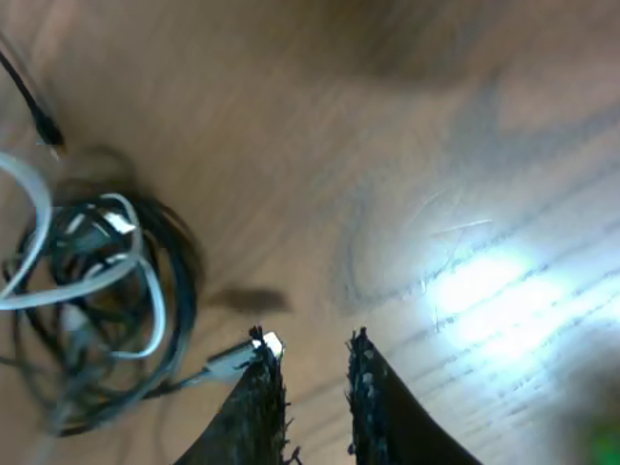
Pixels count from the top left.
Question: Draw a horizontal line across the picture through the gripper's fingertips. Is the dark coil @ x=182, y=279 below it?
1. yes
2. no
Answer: 2.

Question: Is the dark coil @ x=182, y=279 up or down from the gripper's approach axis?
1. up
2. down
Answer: 2.

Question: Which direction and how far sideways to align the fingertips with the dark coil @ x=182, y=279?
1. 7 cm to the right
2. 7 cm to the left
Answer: 2.

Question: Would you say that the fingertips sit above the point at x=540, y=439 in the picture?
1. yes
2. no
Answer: 1.

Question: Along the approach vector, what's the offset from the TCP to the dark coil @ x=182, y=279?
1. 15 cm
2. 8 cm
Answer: 1.

